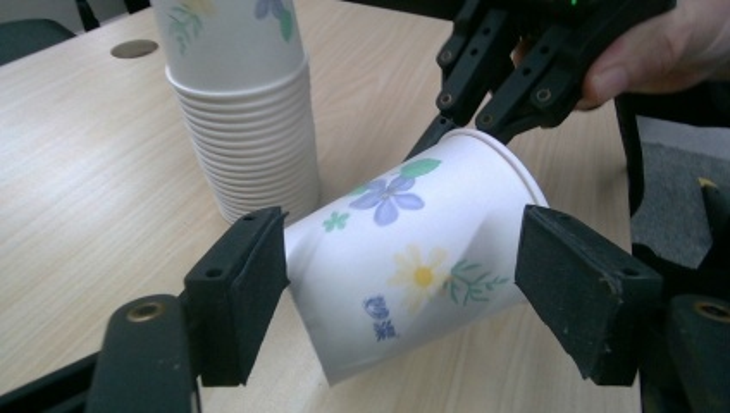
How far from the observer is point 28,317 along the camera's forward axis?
0.662 feet

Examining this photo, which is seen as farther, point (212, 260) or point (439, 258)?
point (439, 258)

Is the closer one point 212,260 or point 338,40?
point 212,260

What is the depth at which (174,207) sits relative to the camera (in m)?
0.260

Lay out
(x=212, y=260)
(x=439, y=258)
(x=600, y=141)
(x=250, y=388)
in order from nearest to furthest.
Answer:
(x=212, y=260), (x=439, y=258), (x=250, y=388), (x=600, y=141)

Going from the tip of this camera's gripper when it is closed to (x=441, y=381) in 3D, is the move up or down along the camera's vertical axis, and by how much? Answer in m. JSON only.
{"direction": "down", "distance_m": 0.080}

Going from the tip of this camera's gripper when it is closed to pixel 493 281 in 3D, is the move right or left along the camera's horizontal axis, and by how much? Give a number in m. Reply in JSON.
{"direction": "right", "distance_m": 0.024}

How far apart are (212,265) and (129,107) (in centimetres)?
34.8

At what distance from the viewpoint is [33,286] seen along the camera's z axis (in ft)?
0.704

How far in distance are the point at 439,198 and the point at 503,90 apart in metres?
0.076

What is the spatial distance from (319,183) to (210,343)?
22.0cm

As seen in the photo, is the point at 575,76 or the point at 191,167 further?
the point at 191,167

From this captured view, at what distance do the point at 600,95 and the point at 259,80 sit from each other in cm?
14.3

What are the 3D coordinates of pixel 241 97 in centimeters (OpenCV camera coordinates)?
(-5.8, -5.2, 17.5)

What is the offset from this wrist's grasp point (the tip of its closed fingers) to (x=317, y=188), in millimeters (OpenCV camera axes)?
(-43, -20, 146)

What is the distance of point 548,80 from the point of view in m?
0.141

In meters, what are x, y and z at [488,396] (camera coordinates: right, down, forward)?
(0.060, 0.093, 0.181)

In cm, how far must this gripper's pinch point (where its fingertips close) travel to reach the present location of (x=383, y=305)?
2.4

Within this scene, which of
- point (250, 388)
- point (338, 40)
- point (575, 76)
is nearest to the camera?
point (575, 76)

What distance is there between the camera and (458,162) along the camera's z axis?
0.353 feet

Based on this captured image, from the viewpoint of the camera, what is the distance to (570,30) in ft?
0.464

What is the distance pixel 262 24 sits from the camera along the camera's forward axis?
0.534 ft

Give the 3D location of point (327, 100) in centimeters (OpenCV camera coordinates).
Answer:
(-3.6, -10.3, 36.1)

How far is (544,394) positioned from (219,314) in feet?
0.587

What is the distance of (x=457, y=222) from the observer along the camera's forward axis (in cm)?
9.8

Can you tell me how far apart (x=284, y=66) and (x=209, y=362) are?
14.9cm

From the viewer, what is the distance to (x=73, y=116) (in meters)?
0.330
